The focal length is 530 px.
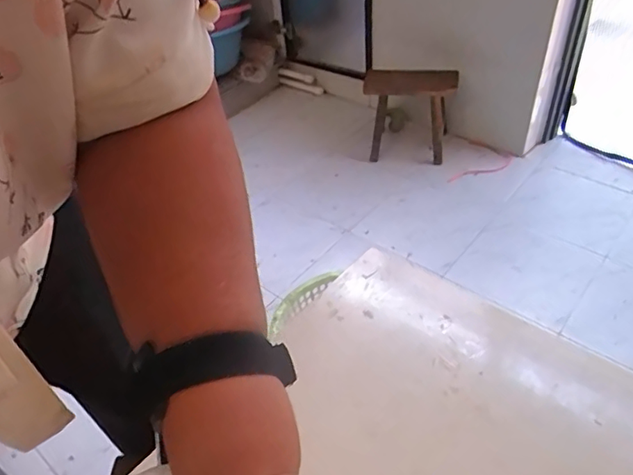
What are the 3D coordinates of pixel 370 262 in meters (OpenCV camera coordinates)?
(0.067, 0.031, 0.661)

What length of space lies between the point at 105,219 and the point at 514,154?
1444mm

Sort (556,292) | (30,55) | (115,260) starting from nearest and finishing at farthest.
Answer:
(30,55)
(115,260)
(556,292)

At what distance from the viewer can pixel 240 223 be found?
269 mm

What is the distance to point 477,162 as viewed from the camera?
152.8 centimetres

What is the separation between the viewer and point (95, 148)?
0.271m

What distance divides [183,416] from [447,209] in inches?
52.19

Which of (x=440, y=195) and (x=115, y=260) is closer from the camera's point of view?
(x=115, y=260)

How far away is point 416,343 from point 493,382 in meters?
0.087

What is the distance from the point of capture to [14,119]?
24.1 centimetres

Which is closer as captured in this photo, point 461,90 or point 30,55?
point 30,55

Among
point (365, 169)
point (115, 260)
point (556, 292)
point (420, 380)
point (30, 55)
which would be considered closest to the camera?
point (30, 55)

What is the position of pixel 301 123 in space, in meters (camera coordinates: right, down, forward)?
(-0.054, -0.403, 1.874)

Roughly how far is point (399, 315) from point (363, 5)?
4.226 feet

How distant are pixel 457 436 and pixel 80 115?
421 mm

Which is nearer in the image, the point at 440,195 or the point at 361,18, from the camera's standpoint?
the point at 440,195

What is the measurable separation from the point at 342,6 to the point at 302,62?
0.869 ft

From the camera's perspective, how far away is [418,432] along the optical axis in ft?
1.632

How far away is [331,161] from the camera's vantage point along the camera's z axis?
169.6 cm

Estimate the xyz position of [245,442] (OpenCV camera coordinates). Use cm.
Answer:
(-2.9, 8.5, 21.7)

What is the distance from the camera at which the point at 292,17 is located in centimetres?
185.4

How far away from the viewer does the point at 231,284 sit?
0.825 feet

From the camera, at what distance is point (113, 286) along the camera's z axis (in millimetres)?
265
